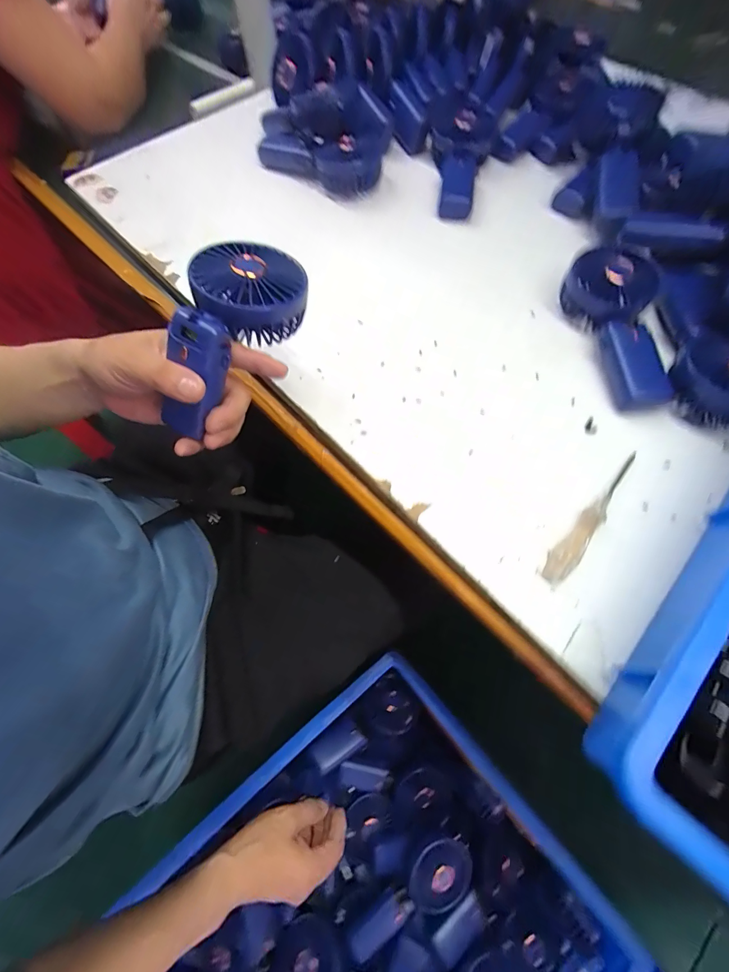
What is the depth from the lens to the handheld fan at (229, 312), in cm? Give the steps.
Edge pixels: (259, 244), (194, 440)
True size across the line of sight ~ 15.6 cm
Apparent size = sqrt((259 - 194)**2 + (440 - 244)**2) = 206 px
Focal length ~ 370 px
Distance = focal length * true size / apparent size = 370 * 15.6 / 206 = 28.0 cm
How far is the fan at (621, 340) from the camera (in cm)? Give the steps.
Edge pixels: (604, 245), (623, 412)
True size across the line of sight ~ 16.5 cm
Apparent size = sqrt((623 - 604)**2 + (412 - 245)**2) = 168 px
Distance = focal length * true size / apparent size = 370 * 16.5 / 168 = 36.3 cm
